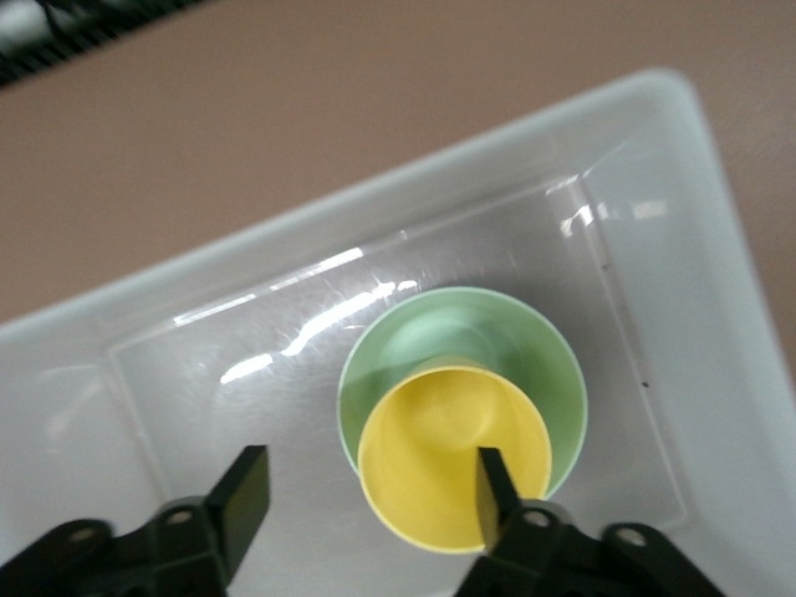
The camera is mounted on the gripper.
The depth of the cup at column 452, row 407 is 0.27 meters.
The cup at column 452, row 407 lies to the gripper's right.
